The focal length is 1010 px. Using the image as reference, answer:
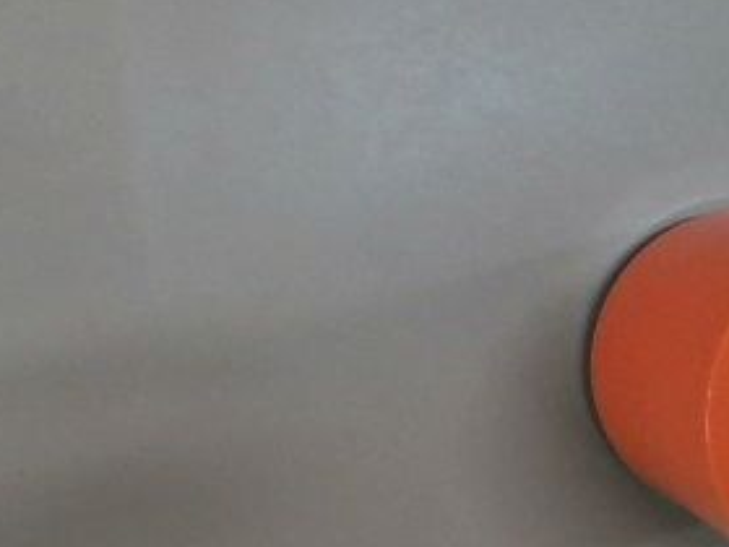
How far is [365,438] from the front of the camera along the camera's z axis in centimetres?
61.6

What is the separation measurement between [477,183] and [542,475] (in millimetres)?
181

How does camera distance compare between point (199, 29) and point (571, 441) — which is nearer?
point (199, 29)

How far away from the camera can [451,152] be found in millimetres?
606

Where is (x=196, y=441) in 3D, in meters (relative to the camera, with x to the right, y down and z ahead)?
(-0.103, 0.102, 0.607)

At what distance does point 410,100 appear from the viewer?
1.973 ft

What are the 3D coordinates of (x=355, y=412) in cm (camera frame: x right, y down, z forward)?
(-0.7, 8.4, 61.4)

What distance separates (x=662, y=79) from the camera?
0.614 meters

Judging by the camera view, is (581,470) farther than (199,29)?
Yes

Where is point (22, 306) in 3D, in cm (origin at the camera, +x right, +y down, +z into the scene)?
(-20.7, 2.0, 59.0)

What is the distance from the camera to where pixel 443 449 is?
62.1 cm

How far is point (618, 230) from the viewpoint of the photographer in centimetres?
61.9

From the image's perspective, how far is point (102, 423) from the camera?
60.0 centimetres

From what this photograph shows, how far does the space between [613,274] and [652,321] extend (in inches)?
3.28

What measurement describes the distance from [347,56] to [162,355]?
20.9 cm

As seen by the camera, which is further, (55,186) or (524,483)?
(524,483)

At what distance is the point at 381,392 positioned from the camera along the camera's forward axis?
615 millimetres

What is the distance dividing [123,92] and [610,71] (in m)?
0.286

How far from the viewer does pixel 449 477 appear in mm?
623

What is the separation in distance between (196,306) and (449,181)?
0.549 feet

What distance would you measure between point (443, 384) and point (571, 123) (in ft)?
0.562
